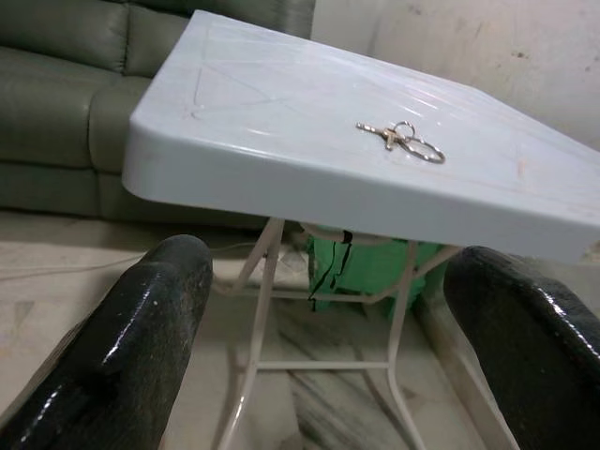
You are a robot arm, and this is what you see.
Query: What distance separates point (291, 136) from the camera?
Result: Depth: 271 mm.
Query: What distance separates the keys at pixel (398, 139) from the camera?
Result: Depth: 338 mm.
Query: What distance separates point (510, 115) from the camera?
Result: Depth: 759 mm.
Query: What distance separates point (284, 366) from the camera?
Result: Depth: 900 mm.
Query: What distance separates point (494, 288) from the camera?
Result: Depth: 81 mm.
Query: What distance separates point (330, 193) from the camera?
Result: Depth: 245 mm.
